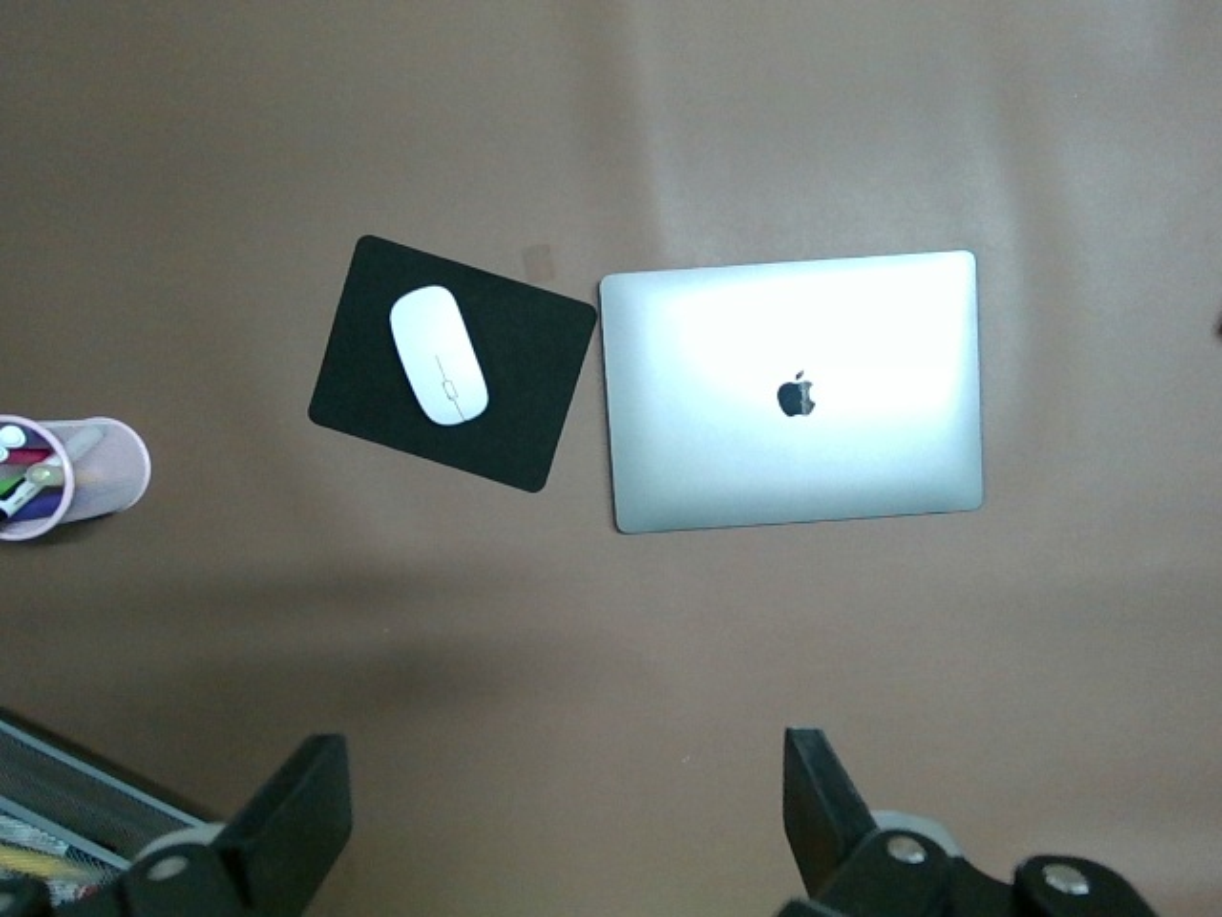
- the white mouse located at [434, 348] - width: 55mm
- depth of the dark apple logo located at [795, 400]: 603mm
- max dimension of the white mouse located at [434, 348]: 111mm
